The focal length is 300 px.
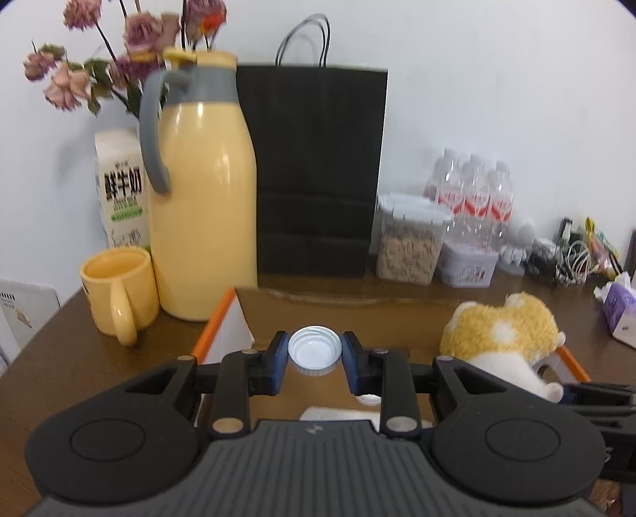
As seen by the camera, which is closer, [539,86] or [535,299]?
[535,299]

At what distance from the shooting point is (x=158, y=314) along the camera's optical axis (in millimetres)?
339

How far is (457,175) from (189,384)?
0.565 m

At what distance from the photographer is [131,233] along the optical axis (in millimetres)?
381

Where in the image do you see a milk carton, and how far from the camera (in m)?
(119, 186), 0.344 m

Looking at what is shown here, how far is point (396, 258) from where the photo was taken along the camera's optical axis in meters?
0.457

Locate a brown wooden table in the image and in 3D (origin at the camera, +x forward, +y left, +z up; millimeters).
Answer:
[80,358], at (243, 265, -103)

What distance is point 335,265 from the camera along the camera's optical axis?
47.1cm

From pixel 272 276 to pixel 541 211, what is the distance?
641 mm

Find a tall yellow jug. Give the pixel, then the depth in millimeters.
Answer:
[202, 222], 296 millimeters

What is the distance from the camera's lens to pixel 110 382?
0.227m

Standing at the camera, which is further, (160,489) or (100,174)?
(100,174)

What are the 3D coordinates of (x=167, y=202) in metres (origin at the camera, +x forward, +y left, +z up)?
(0.277, 0.154, 0.066)

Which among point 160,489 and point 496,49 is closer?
point 160,489

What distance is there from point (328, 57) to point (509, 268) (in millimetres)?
564

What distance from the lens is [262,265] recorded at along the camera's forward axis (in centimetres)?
47.0

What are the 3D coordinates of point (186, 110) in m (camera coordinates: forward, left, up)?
(0.255, 0.134, 0.160)

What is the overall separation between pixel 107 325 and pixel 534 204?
83.4 cm

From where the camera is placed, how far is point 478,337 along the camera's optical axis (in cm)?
16.9

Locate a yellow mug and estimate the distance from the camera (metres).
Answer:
(119, 290), 0.257 metres

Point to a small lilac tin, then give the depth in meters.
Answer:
(469, 266), 0.462 meters

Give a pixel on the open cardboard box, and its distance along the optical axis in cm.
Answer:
[223, 318], 24.3 cm

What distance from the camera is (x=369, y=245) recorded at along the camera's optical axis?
46.1cm
